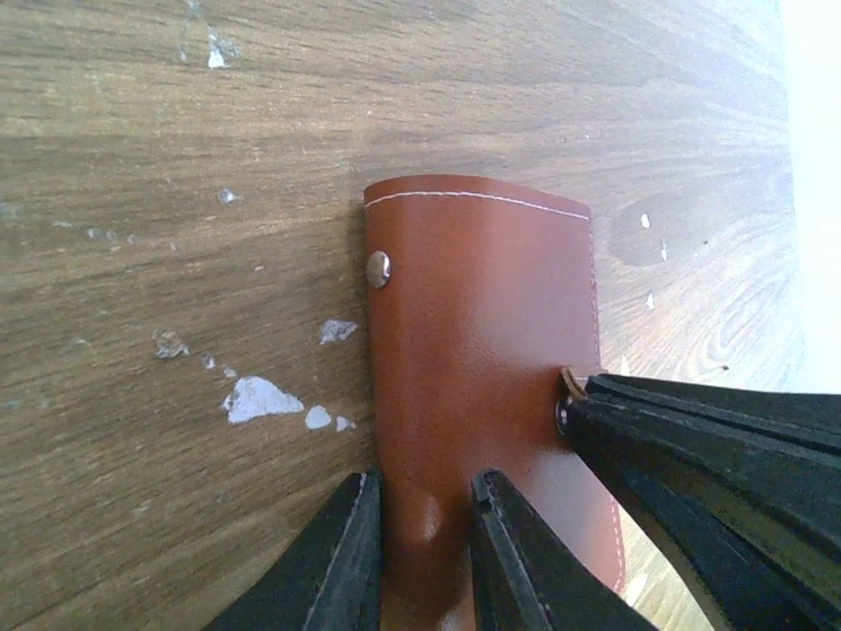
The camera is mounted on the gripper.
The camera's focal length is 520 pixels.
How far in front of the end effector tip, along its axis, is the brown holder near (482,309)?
2.2 cm forward.

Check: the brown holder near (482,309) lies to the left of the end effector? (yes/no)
no

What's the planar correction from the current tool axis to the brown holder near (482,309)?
1.2 cm right, 3.0 cm up.

